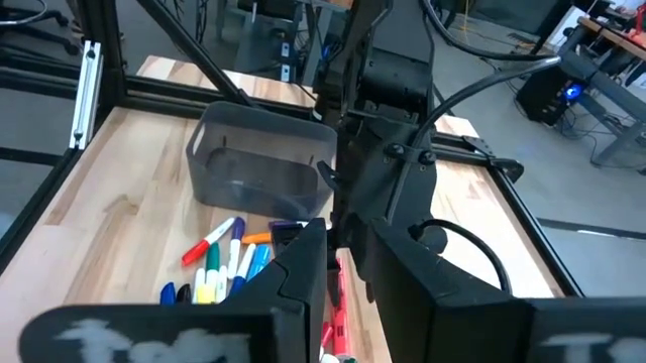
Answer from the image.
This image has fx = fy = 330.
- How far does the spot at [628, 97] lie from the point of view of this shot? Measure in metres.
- 2.670 m.
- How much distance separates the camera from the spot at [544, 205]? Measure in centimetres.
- 221.0 cm.
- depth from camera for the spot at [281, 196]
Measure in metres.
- 0.429 m.
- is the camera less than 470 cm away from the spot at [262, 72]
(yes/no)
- Yes.
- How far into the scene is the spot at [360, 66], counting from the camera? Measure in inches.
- 11.3 in.
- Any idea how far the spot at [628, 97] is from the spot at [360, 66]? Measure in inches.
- 137.5 in.
